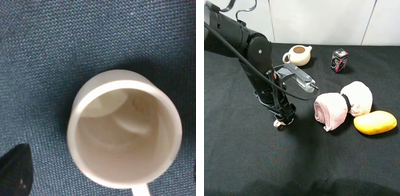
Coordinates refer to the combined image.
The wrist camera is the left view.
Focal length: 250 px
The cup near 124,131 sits 0.16m from the camera.
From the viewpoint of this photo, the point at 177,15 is 0.14m away.
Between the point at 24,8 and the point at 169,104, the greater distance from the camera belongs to the point at 24,8.
